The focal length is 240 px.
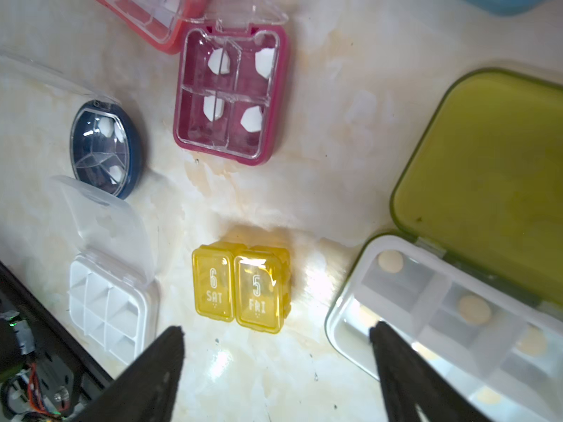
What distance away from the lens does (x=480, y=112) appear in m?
0.104

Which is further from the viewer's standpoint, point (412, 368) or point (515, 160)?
point (515, 160)

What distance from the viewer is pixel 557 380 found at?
105 millimetres

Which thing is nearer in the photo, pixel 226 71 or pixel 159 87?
pixel 226 71

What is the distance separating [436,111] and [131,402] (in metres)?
0.154

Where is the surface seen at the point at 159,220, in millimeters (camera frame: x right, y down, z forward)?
(-96, 6, 186)

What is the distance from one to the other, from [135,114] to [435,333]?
0.768 feet

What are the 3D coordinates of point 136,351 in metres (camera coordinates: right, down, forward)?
(-0.119, 0.108, 0.197)

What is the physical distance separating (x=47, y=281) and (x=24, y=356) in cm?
8.1

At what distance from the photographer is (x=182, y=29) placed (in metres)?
0.140

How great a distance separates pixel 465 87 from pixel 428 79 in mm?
16

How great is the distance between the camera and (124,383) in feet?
0.220

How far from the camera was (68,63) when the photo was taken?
0.205m

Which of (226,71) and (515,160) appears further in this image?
(226,71)

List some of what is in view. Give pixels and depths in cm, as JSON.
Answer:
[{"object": "small yellow box", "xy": [240, 287], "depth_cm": 13.7}, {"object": "white box", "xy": [108, 314], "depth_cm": 19.8}, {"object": "green-lidded box", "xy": [467, 329], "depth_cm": 11.6}, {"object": "maroon box", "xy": [226, 95], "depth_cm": 14.2}]

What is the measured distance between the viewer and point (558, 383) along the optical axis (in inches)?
4.10

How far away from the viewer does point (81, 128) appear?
184mm

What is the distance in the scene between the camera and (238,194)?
0.157m
